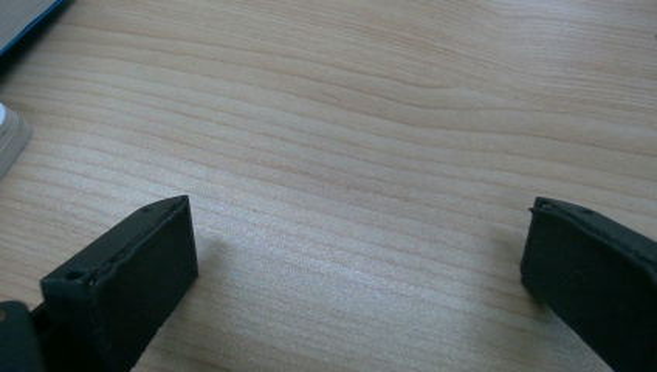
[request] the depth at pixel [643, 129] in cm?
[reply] 11.8 cm
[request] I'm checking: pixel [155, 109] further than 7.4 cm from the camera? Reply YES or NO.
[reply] YES
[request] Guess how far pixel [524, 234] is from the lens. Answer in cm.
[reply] 10.1 cm
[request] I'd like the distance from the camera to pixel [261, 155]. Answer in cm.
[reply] 11.4 cm
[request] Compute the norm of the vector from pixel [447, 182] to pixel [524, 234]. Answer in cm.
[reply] 2.7 cm
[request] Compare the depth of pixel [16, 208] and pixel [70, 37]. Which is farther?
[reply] Pixel [70, 37]
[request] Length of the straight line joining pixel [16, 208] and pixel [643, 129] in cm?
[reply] 21.1 cm
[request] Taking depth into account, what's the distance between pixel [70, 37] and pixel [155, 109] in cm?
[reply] 5.8 cm
